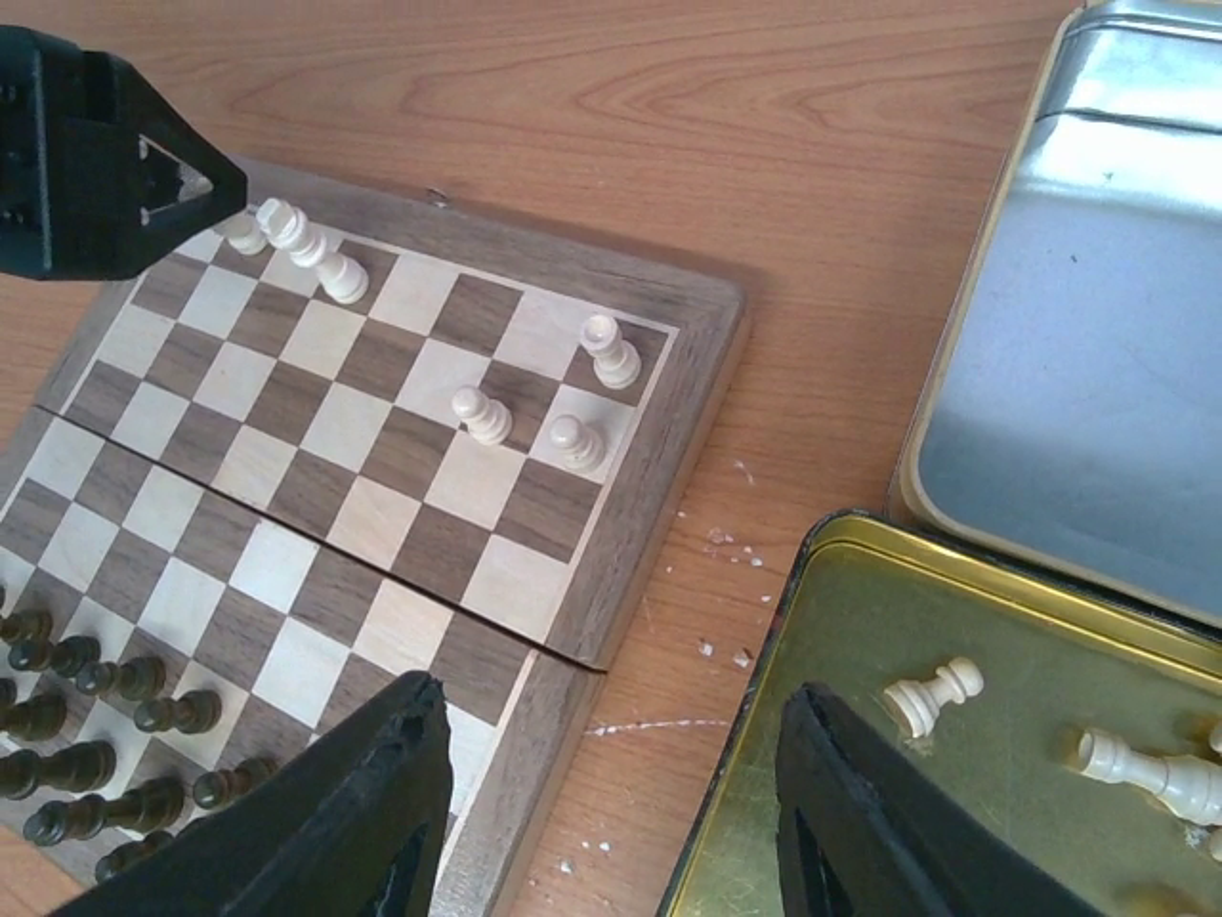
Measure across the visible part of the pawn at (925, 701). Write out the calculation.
True span ≈ 3.0 cm
Edges: (894, 717), (980, 674)
Apparent span = √((980 - 894)² + (717 - 674)²) = 96 px
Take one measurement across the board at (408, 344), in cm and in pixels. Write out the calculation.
True span ≈ 14.2 cm
Edges: (320, 542), (466, 216)
Apparent span = √((466 - 320)² + (542 - 216)²) = 357 px
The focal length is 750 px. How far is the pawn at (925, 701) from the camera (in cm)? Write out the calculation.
Distance from the camera = focal length · true span / apparent span = 750 · 3.0 / 96 = 23.4 cm
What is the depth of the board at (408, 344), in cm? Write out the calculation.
Distance from the camera = focal length · true span / apparent span = 750 · 14.2 / 357 = 29.8 cm
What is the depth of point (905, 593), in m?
0.246
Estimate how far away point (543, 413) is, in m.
0.272
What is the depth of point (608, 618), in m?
0.245
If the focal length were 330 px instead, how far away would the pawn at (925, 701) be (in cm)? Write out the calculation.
Distance from the camera = focal length · true span / apparent span = 330 · 3.0 / 96 = 10.3 cm
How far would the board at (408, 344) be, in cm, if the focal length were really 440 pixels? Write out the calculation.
Distance from the camera = focal length · true span / apparent span = 440 · 14.2 / 357 = 17.5 cm
